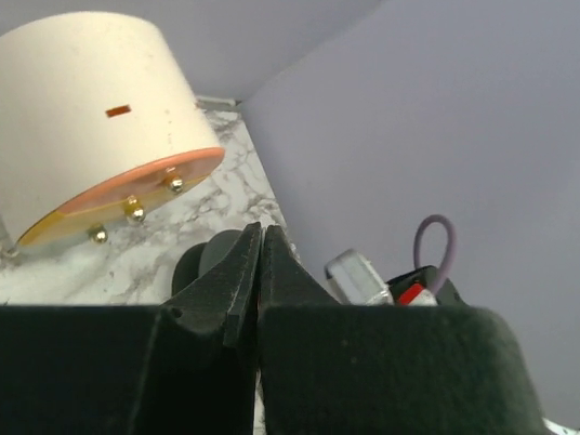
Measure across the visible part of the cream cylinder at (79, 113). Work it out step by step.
Physical span ~ 20.5 cm
Edges: (37, 20), (124, 212)
Apparent span = sqrt((124 - 37)**2 + (212 - 20)**2) = 211 px
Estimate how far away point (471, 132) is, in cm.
78.7
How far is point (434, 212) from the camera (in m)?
0.833
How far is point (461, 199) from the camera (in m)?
0.804
